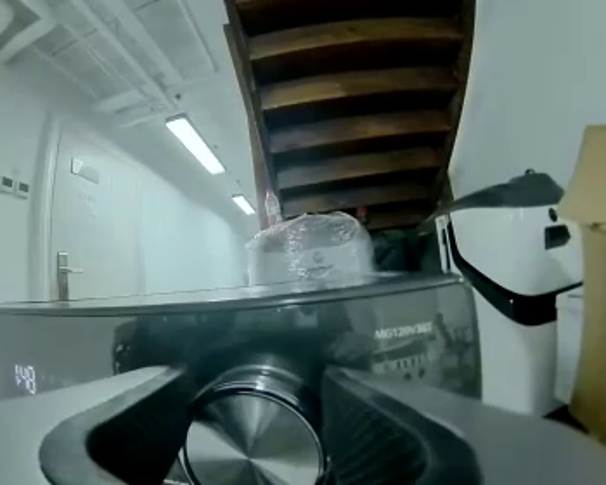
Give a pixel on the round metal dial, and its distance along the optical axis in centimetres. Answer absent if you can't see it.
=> 253,452, 6.2cm
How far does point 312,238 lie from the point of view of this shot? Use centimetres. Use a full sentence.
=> Relative to the camera, point 312,238 sits at a depth of 101.1cm.
